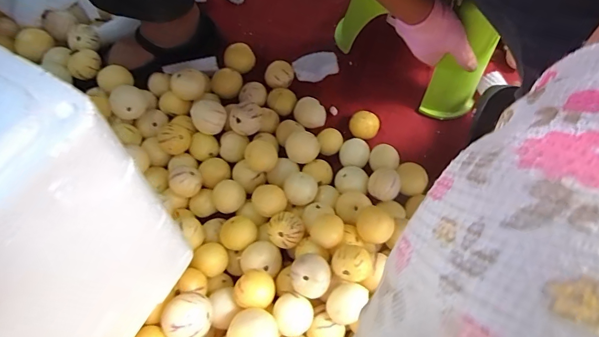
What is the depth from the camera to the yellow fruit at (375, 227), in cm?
51.1
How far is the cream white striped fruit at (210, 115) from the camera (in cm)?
58.4
